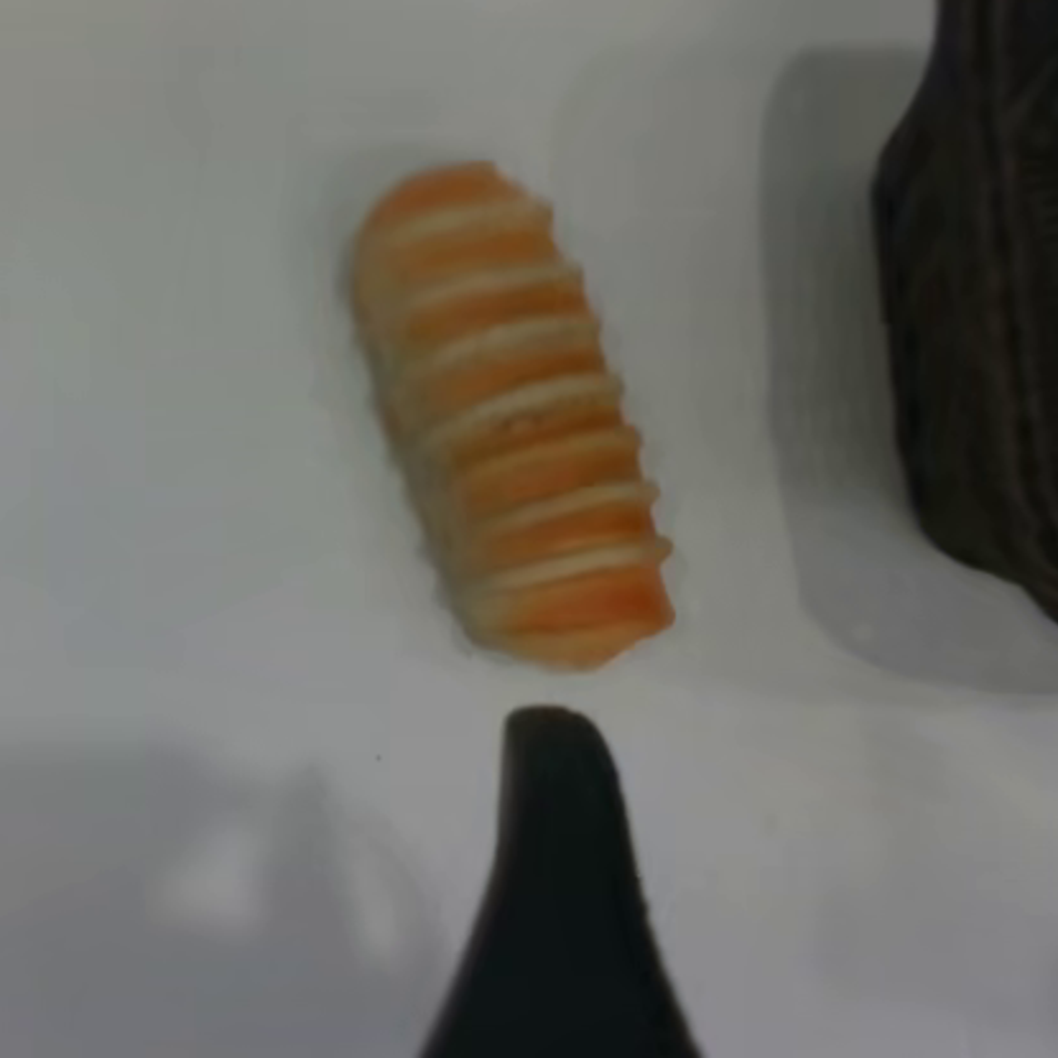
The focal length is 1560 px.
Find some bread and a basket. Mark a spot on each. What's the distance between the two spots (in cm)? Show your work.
Bread: at (516, 447), depth: about 41.0 cm
Basket: at (1021, 268), depth: about 37.8 cm
Gap across the image: about 12.4 cm
Depth gap = 41.0 - 37.8 = 3.2 cm
Straight-line distance = sqrt(gap across the image^2 + depth gap^2) = sqrt(12.4^2 + 3.2^2) = 12.8 cm
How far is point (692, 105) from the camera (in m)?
0.489
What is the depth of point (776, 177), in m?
0.487
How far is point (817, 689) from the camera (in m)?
0.447
